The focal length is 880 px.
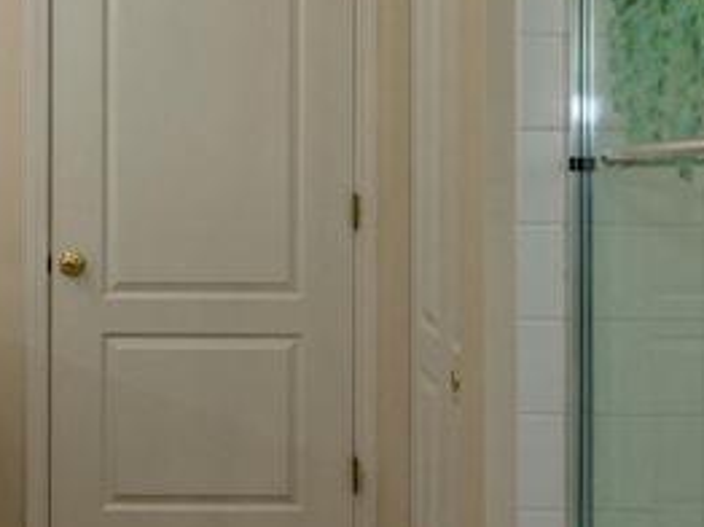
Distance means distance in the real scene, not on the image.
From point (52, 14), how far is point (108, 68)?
0.22m

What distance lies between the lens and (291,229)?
8.03 ft

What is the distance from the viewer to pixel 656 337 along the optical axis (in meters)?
1.35

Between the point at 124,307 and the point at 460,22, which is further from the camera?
the point at 124,307

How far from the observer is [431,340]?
82.9 inches

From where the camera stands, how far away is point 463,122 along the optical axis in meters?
1.59

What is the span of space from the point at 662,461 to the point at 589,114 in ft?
1.69

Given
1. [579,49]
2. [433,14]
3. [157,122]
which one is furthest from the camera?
[157,122]

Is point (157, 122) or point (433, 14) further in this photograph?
point (157, 122)

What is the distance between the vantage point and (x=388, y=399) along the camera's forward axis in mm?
2426

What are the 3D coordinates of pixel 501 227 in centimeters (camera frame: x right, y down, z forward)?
(23, -6, 147)

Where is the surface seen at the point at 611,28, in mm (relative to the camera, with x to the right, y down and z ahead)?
(386, -362, 1392)

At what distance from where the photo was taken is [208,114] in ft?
7.77

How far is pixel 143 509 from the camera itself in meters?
2.47

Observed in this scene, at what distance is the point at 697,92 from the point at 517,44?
0.30 meters

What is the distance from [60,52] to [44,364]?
86cm

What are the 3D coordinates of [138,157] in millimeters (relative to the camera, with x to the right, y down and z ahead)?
(-592, -294, 2357)

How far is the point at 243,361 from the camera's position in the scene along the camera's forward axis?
8.09 feet

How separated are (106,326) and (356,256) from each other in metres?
0.72

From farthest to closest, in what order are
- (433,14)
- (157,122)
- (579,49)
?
(157,122)
(433,14)
(579,49)

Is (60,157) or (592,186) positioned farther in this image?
(60,157)

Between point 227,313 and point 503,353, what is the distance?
112 cm

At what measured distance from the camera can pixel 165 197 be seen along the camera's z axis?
93.8 inches
